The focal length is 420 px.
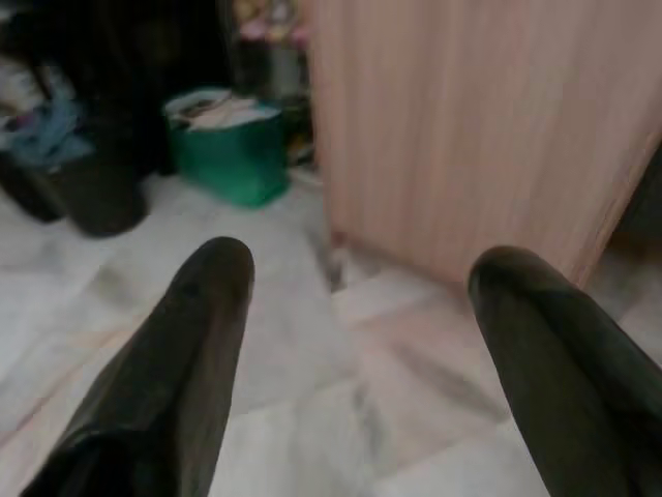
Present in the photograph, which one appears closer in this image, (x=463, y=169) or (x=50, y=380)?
(x=463, y=169)

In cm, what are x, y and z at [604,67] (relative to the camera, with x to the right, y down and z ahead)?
(34.4, -22.9, 53.0)

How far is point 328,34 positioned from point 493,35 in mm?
302

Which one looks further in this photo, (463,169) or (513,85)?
(463,169)

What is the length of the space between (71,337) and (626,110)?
46.44 inches

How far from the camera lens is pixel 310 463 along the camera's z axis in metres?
0.760

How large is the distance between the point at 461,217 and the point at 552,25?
36.1 cm

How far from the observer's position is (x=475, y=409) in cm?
81.5

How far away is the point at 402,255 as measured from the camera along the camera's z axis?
0.981 metres

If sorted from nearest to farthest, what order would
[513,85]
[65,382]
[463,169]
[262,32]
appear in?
[513,85] → [463,169] → [65,382] → [262,32]

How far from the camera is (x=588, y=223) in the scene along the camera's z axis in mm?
663

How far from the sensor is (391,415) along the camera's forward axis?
0.815 meters

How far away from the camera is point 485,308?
0.099 m

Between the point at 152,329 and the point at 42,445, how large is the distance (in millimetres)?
1002

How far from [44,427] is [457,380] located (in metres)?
0.846

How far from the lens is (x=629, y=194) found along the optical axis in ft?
2.005

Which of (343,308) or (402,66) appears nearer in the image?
(402,66)

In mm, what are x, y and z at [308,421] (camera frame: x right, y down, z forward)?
(-51, 340, 816)

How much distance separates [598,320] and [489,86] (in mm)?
650

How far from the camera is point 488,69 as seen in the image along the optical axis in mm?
617

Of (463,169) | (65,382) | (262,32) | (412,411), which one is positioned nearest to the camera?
(463,169)

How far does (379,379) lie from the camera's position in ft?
2.848

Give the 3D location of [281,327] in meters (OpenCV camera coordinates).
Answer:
(-0.123, 0.186, 0.974)
